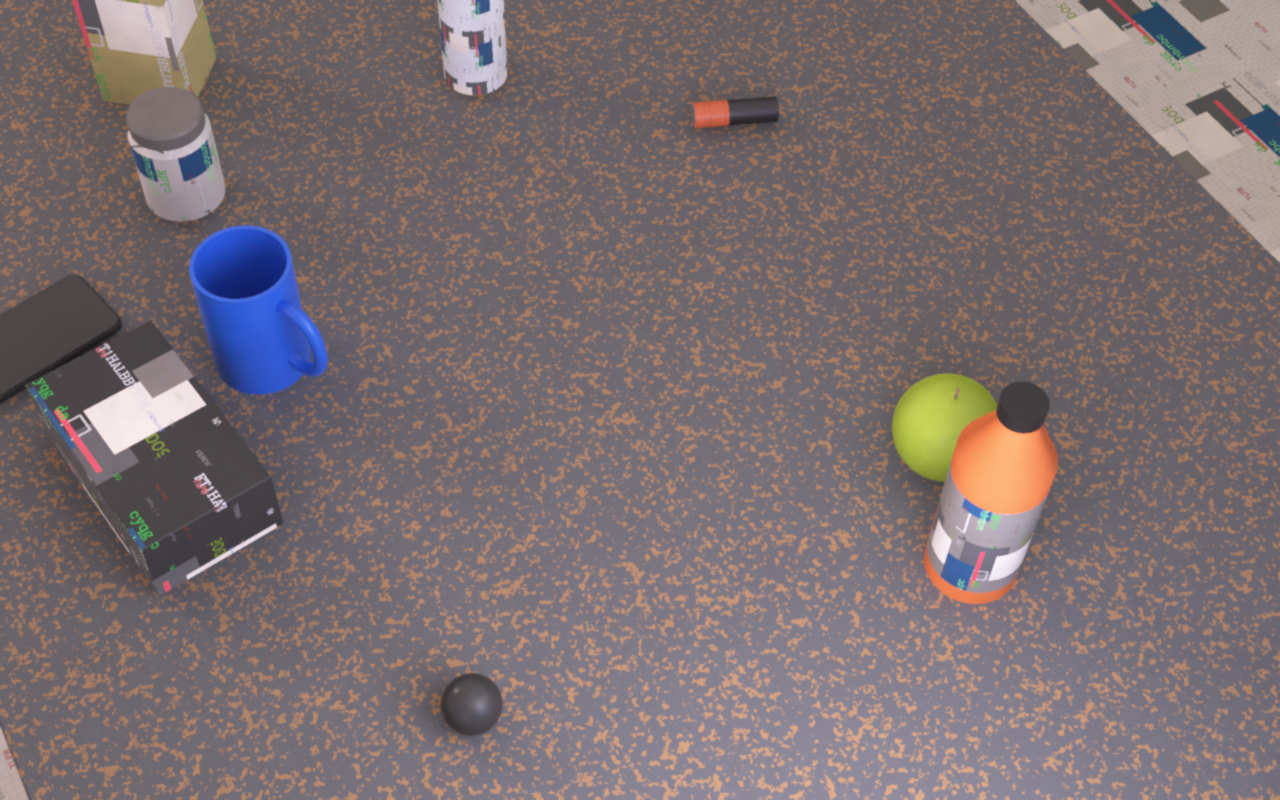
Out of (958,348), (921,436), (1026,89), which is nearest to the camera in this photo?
(921,436)

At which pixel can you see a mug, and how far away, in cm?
(260,324), 123.5 cm

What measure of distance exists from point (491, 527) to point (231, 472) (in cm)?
18.1

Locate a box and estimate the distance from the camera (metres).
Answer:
(156, 456), 1.191 metres

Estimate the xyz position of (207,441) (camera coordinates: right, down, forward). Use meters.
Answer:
(-0.293, 0.028, 1.199)

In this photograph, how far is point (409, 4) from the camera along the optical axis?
5.085 ft

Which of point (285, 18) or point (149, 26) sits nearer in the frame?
point (149, 26)

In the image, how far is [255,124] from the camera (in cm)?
145.9

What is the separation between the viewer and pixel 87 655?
1.168 m

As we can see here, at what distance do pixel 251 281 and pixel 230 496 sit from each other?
0.195m

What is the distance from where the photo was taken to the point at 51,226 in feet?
4.556

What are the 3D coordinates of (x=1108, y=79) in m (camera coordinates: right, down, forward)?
(0.671, -0.459, 2.537)

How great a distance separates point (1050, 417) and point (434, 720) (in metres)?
0.501

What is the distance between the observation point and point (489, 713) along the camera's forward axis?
1.116 metres

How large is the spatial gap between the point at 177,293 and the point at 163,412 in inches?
6.60

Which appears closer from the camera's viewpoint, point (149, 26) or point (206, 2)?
point (149, 26)

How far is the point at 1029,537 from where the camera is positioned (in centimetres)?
115.8

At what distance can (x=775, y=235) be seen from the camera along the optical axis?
140.0cm

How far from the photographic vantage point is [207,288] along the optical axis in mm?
1268
